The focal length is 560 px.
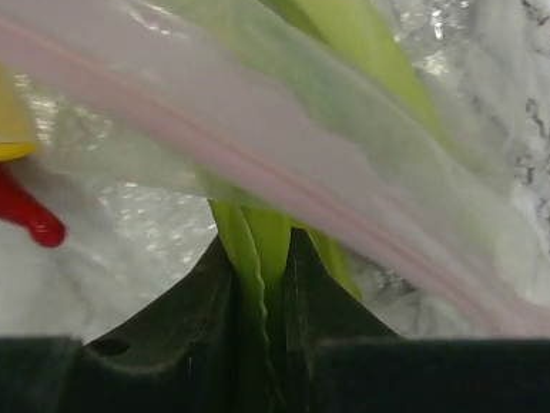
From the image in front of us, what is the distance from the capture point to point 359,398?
1.29 inches

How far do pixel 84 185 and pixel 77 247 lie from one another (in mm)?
21

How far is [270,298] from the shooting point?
114 mm

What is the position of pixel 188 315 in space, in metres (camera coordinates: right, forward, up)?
(-0.014, 0.090, -0.017)

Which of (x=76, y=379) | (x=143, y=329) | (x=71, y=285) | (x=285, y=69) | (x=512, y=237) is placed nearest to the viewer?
(x=76, y=379)

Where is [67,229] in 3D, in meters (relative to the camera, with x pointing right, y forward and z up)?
(-0.066, 0.180, -0.007)

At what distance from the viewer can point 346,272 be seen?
0.169m

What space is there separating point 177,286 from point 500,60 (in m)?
0.106

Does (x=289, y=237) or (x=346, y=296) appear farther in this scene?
(x=289, y=237)

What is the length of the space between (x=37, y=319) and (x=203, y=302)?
118 mm

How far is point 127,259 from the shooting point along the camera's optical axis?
7.09 inches

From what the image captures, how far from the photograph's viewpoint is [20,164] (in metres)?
0.175

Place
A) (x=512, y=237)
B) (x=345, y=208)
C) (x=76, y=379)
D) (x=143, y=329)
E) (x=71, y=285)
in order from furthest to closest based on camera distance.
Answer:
(x=71, y=285) > (x=512, y=237) > (x=345, y=208) > (x=143, y=329) > (x=76, y=379)

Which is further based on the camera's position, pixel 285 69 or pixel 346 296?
pixel 285 69

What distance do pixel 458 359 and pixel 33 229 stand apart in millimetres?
158

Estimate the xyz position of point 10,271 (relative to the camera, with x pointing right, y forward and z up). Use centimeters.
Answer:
(-8.7, 18.7, -2.1)

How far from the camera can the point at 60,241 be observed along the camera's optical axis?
0.172 meters

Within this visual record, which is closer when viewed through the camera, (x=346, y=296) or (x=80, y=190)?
(x=346, y=296)

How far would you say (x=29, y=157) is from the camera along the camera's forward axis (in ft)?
0.565

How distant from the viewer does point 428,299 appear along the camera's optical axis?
170 millimetres

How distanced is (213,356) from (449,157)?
97mm

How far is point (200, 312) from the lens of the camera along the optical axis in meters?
0.092

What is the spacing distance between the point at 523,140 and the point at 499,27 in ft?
0.105
